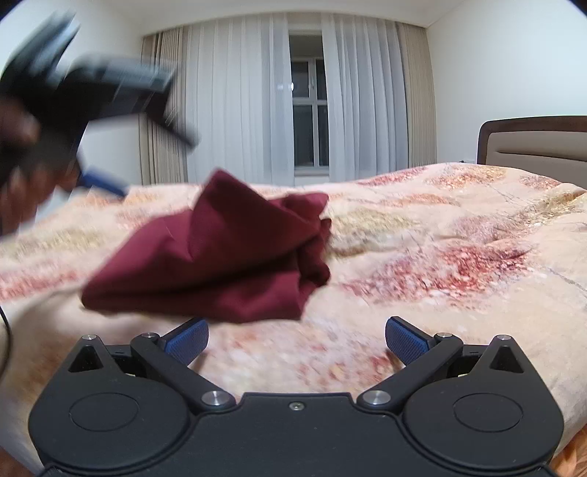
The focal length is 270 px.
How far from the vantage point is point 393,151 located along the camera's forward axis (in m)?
2.667

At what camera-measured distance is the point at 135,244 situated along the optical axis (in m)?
0.177

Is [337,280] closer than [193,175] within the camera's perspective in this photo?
Yes

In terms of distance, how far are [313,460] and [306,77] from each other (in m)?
3.813

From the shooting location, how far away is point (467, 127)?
1950 mm

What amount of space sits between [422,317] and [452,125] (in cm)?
279.4

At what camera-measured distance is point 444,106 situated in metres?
2.243

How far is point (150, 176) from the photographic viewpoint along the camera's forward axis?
259.6 cm

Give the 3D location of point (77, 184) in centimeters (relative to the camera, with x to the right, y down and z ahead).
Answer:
(-19.4, -6.0, 18.0)

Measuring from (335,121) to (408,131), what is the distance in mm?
809

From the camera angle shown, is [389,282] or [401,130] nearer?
[389,282]

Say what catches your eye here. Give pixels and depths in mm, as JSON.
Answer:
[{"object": "bedspread", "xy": [440, 257], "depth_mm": 275}]

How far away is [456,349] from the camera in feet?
0.250

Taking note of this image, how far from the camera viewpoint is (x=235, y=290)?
0.166 m

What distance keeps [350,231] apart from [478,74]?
7.798 feet

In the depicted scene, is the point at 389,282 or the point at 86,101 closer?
the point at 86,101

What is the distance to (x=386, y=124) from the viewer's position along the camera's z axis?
8.448ft

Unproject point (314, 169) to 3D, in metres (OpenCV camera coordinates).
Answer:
(0.199, -0.967, 3.099)
